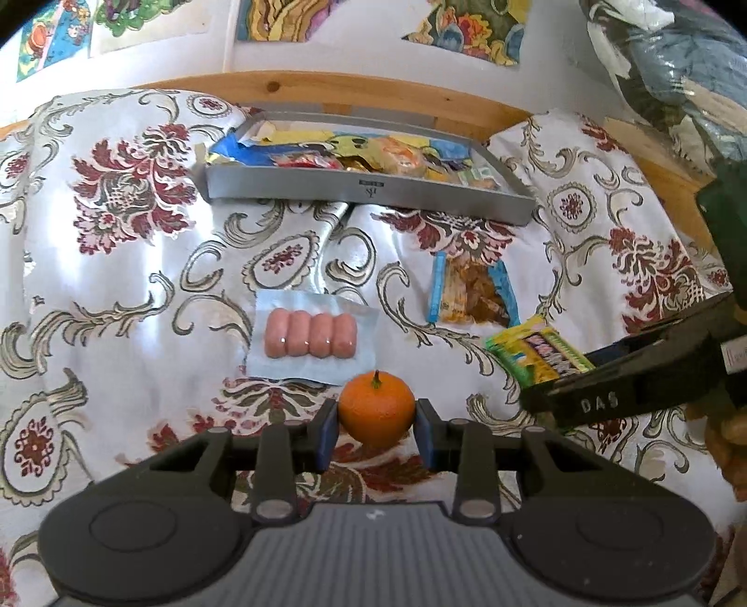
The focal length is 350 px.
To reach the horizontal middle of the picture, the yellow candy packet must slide left.
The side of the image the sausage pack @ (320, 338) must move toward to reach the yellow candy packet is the right.
